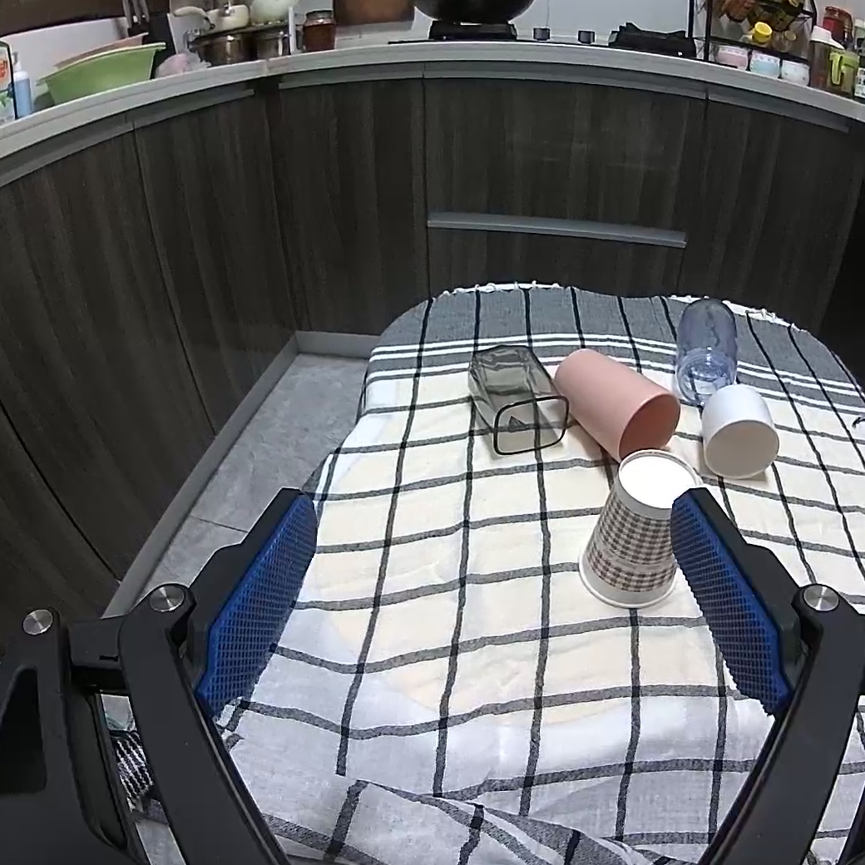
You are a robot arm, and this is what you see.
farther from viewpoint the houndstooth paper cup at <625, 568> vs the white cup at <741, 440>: the white cup
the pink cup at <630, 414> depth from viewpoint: 38.9 cm
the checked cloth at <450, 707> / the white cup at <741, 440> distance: 30.6 cm
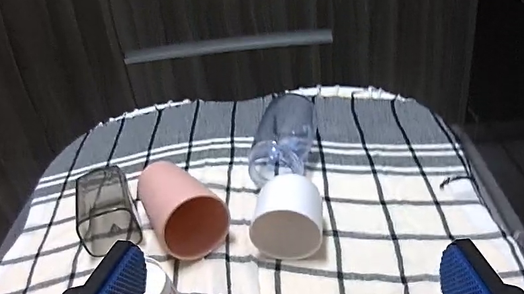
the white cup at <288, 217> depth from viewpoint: 35.5 cm
